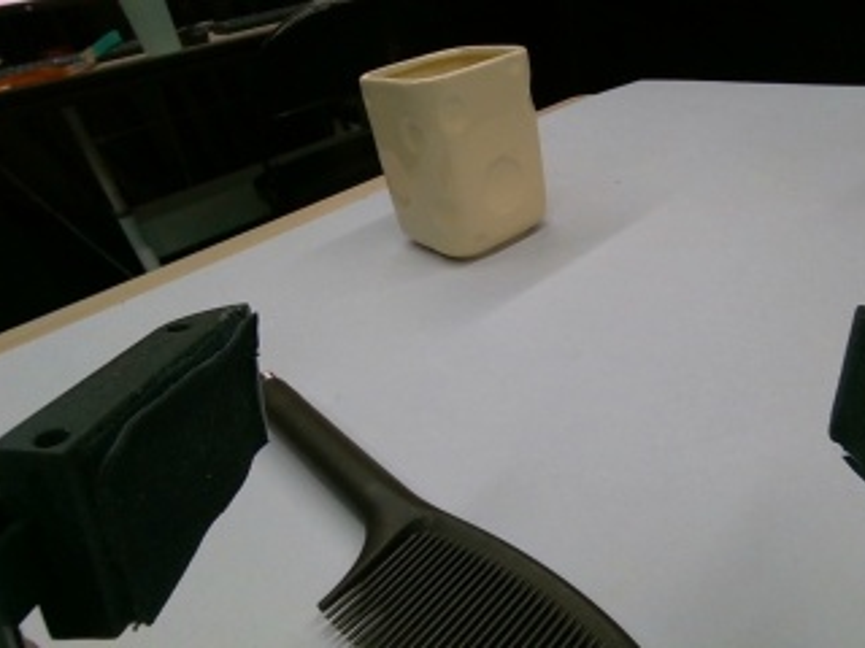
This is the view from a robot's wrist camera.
**Question:** Towing the beige cup seen at x=452, y=114 and the comb seen at x=439, y=587 away from the lens together, is the comb seen at x=439, y=587 the trailing one? Answer in JSON.
**Answer:** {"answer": "yes"}

**Question:** Compared with the comb seen at x=439, y=587, does the beige cup seen at x=452, y=114 need the focus ring turned more toward minimum focus? Answer in JSON.
**Answer:** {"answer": "no"}

